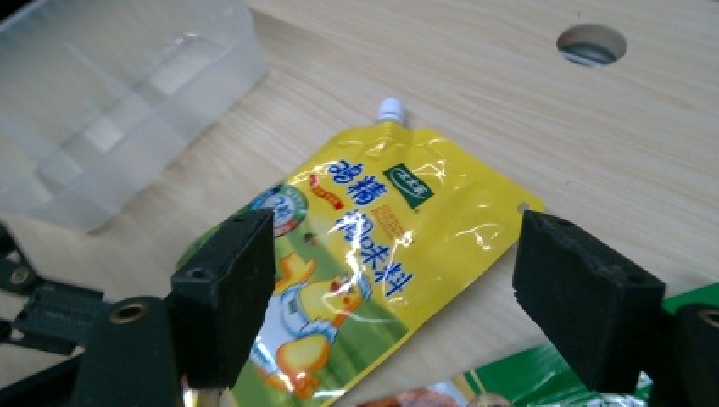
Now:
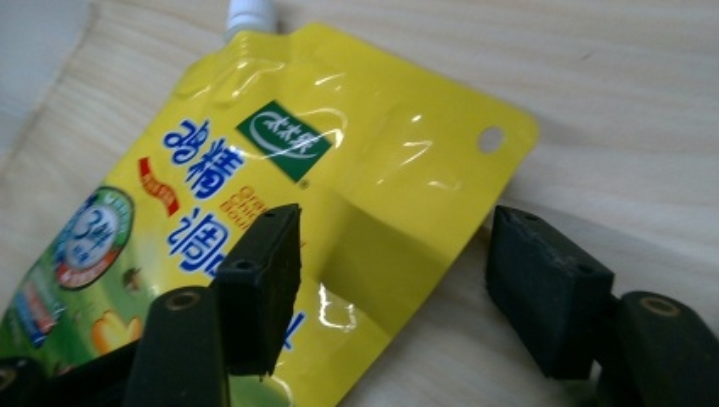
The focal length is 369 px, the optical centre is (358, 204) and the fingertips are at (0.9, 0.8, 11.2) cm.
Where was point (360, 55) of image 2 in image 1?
[453, 151]
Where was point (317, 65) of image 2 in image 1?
[429, 151]
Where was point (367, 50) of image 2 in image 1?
[457, 150]
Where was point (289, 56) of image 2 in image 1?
[411, 141]
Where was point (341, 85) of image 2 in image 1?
[443, 165]
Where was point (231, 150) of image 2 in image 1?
[379, 183]
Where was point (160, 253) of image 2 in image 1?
[330, 228]
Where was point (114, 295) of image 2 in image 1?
[297, 245]
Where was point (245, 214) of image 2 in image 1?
[383, 218]
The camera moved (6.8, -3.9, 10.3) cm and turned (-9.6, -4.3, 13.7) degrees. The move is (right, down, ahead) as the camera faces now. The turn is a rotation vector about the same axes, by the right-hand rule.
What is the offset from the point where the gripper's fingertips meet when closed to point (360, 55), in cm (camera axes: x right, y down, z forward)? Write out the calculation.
Same point in image 1: (453, 151)
Lens distortion: small
With the camera's turn undone = (453, 151) rotated by (9.6, 4.3, -13.7) degrees = (464, 58)
Parallax in x = 464 - 360 = 104 px
Pixels from centre = 464 - 358 = 106 px
Depth = (focal length * move right - pixels from centre * move ahead) / parallax = (369 * 6.8 - 106 * 10.3) / 104 = (2509.2 - 1091.8) / 104 = 1417.4 / 104 = 13.6 cm
Right of the camera = (x - centre x) * depth / focal length = (360 - 358) * 13.6 / 369 = 0.1 cm
Down from the camera = (y - centre y) * depth / focal length = (55 - 204) * 13.6 / 369 = -5.5 cm
Offset = (right, down, depth) - fingertips = (0.1, -5.5, 13.6) - (0.9, 0.8, 11.2) = (-0.8, -6.3, 2.4) cm
Between the fingers? no
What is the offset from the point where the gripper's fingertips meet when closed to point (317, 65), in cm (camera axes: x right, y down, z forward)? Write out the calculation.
Same point in image 1: (429, 151)
Lens distortion: small
With the camera's turn undone = (429, 151) rotated by (9.6, 4.3, -13.7) degrees = (439, 65)
Parallax in x = 439 - 317 = 122 px
Pixels from centre = 439 - 358 = 81 px
Depth = (focal length * move right - pixels from centre * move ahead) / parallax = (369 * 6.8 - 81 * 10.3) / 122 = (2509.2 - 834.3) / 122 = 1674.9 / 122 = 13.7 cm
Right of the camera = (x - centre x) * depth / focal length = (317 - 358) * 13.7 / 369 = -1.5 cm
Down from the camera = (y - centre y) * depth / focal length = (65 - 204) * 13.7 / 369 = -5.2 cm
Offset = (right, down, depth) - fingertips = (-1.5, -5.2, 13.7) - (0.9, 0.8, 11.2) = (-2.4, -6.0, 2.5) cm
Between the fingers? no
